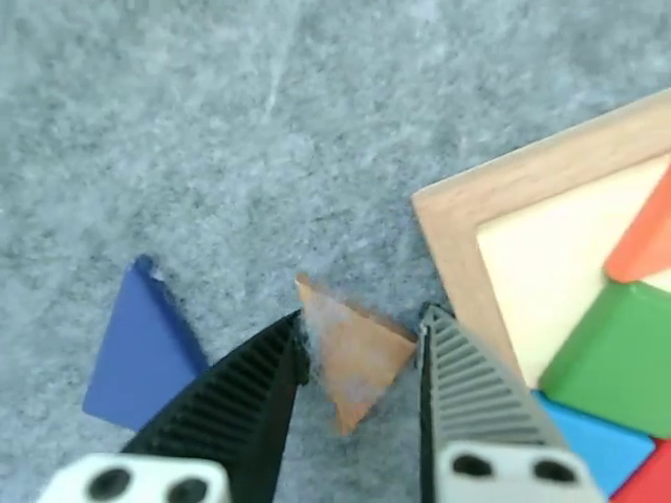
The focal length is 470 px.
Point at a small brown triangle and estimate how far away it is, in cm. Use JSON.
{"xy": [351, 357], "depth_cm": 11.5}
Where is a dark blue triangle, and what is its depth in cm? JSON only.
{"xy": [142, 351], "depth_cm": 11.5}
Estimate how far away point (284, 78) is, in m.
0.10
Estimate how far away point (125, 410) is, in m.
0.12
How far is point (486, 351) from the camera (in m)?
0.10
